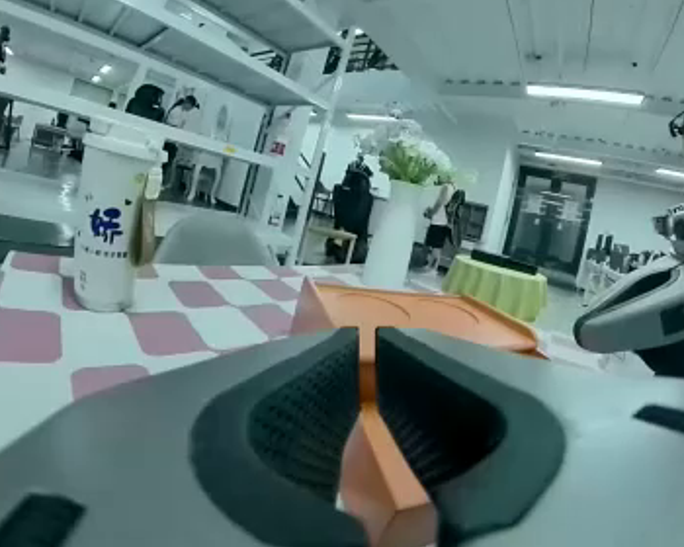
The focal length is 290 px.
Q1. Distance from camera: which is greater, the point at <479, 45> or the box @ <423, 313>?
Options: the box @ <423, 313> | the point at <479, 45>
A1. the point at <479, 45>

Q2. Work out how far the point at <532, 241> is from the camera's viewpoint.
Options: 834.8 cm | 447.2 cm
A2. 447.2 cm

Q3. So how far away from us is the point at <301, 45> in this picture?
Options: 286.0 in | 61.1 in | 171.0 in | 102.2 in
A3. 61.1 in

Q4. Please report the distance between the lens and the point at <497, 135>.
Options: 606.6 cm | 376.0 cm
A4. 376.0 cm

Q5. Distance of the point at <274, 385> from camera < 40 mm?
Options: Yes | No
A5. No

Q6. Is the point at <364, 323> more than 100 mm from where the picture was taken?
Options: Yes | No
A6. Yes

